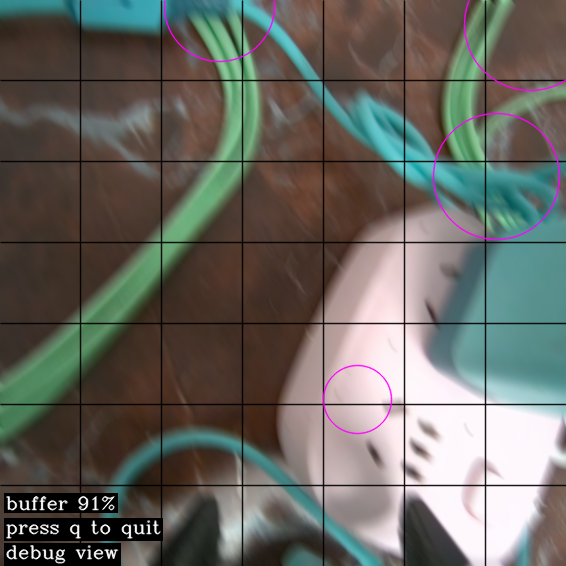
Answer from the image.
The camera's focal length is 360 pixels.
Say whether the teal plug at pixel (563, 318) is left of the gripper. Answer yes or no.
no
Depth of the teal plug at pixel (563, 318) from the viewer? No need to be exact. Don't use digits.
seventy millimetres
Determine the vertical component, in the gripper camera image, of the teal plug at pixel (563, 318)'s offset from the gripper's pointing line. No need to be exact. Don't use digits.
up fifty-six millimetres
